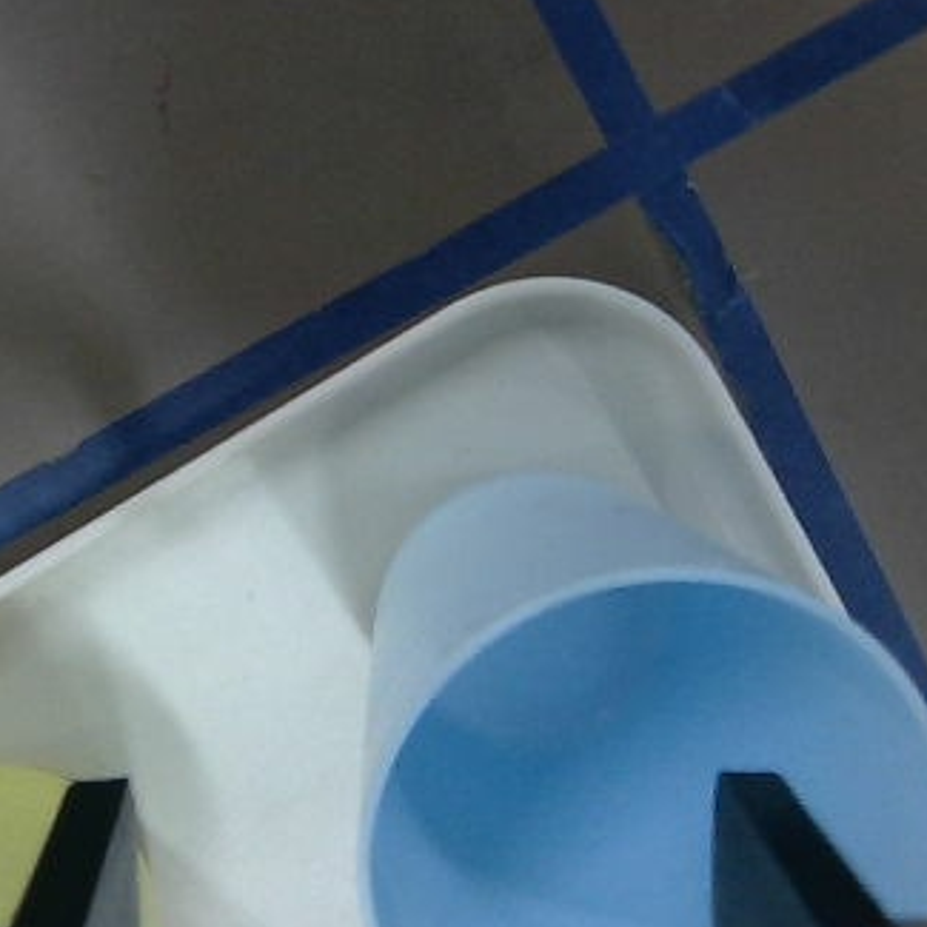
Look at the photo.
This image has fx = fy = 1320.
Q1. Quick check: fingertips to the IKEA cup at pixel x=580, y=657, along the approach axis, how far? Round it. Use a full sentence.
A1. Moving straight along its axis, the tool tip reaches the level of the IKEA cup at pixel x=580, y=657 after 8 cm.

Q2. If I wanted my jaws lined up with the IKEA cup at pixel x=580, y=657, how far would I slide sideways? Round it. Use a full sentence.
A2. Seen from the wrist camera, the IKEA cup at pixel x=580, y=657 is offset from the fingertips by 4 cm right.

